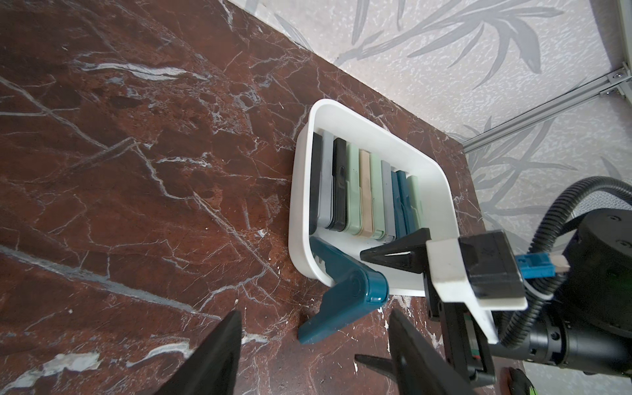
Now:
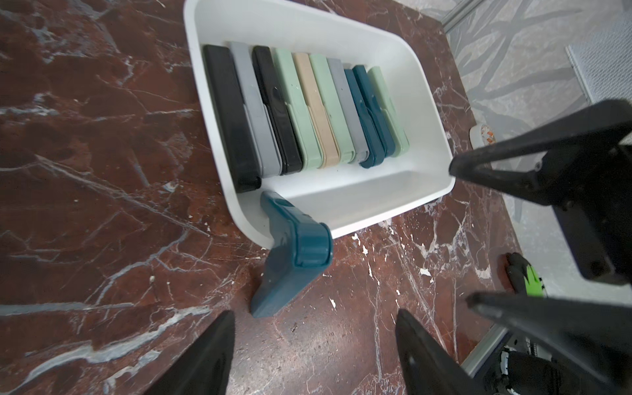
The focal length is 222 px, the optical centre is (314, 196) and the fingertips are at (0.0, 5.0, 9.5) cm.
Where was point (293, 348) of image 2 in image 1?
out of view
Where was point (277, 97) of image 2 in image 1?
[342, 174]
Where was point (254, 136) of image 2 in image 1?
[320, 195]
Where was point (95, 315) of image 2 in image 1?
[196, 319]
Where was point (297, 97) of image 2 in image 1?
[354, 179]
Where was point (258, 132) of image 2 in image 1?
[323, 192]
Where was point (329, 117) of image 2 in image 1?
[373, 200]
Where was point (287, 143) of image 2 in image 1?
[340, 207]
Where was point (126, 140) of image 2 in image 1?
[243, 192]
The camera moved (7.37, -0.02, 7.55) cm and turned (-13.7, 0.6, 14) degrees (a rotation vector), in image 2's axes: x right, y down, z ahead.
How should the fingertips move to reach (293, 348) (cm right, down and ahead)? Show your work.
Match in image 1: out of view, so can't triangulate
Estimated depth ≈ 23.9 cm
Right of the camera ≈ -2.3 cm
Down from the camera ≈ 15.4 cm
Offset = (right, down, depth) − fingertips = (-2.3, 15.4, 23.9) − (0.0, 5.0, 9.5) = (-2.3, 10.4, 14.4) cm
Would closing now pinch that exact spot? no
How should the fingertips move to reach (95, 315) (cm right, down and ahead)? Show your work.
Match in image 1: (196, 319)
Lens distortion: small
With the camera's turn undone = (196, 319) rotated by (13.7, -0.6, -14) degrees = (230, 279)
Shift in x = 230 − 95 = 135 px
Pixels from centre = 230 − 314 = -84 px
Depth = (focal length × move right − pixels from centre × move ahead) ÷ shift = (222 × 7.37 − (-84) × 7.55) ÷ 135 = (1636.14 − (-634.2)) ÷ 135 = 2270.34 ÷ 135 = 16.8 cm
Right of the camera ≈ -16.7 cm
Down from the camera ≈ 8.5 cm
Offset = (right, down, depth) − fingertips = (-16.7, 8.5, 16.8) − (0.0, 5.0, 9.5) = (-16.7, 3.5, 7.3) cm
Would closing now pinch that exact spot? no
